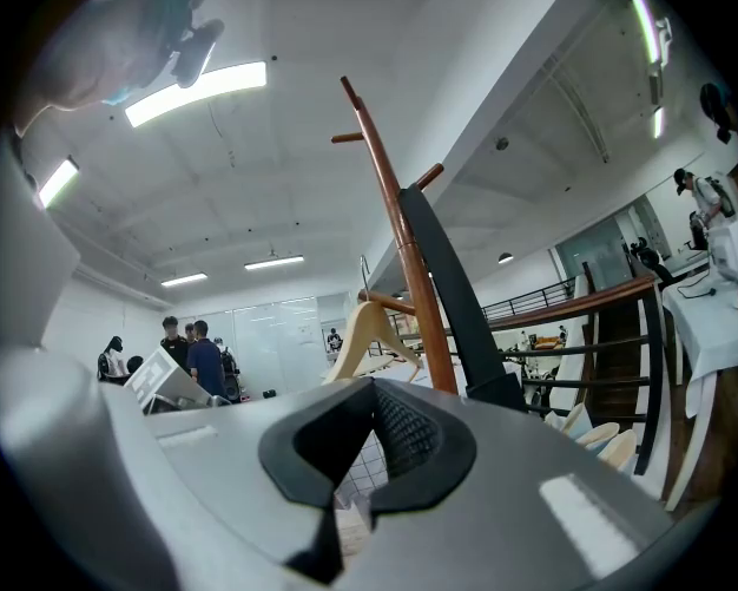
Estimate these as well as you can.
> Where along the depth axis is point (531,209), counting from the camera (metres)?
3.55 m
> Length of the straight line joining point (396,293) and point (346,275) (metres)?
2.25 m
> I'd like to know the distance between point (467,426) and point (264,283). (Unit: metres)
5.10 m
